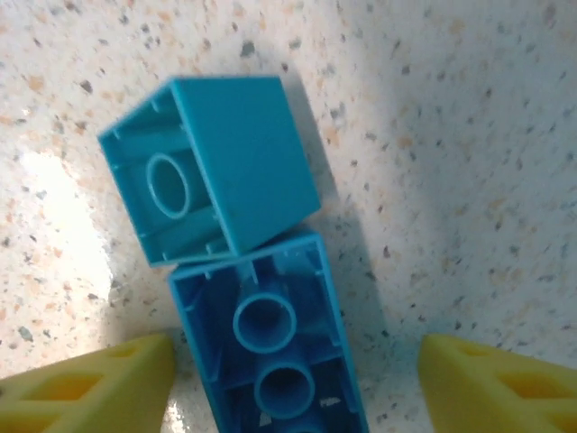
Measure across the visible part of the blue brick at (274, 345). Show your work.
True span ~ 3.1 cm
Endpoints: (197, 365), (344, 329)
Span in pixels = sqrt((344 - 197)**2 + (365 - 329)**2) = 151 px
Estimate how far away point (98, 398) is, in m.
0.060
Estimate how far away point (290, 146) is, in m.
0.078
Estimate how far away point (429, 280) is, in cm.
9.9
